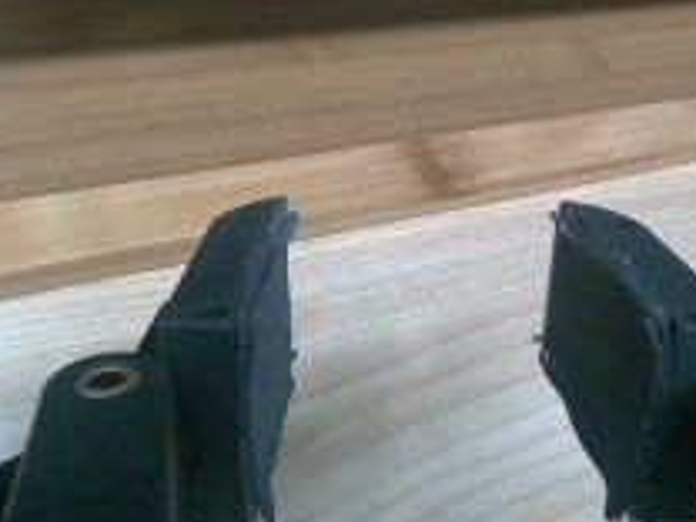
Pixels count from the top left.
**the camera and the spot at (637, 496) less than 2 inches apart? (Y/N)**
N.

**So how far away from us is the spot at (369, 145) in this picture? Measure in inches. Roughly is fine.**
8 inches.

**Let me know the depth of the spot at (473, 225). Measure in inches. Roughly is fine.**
8 inches.

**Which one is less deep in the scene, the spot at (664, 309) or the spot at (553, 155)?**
The spot at (664, 309).

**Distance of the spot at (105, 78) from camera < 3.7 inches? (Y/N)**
N.

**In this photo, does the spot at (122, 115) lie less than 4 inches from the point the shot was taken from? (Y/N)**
N.

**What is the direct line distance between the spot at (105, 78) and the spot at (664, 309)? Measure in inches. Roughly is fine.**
7 inches.

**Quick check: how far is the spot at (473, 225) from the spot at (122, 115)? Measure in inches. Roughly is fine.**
4 inches.

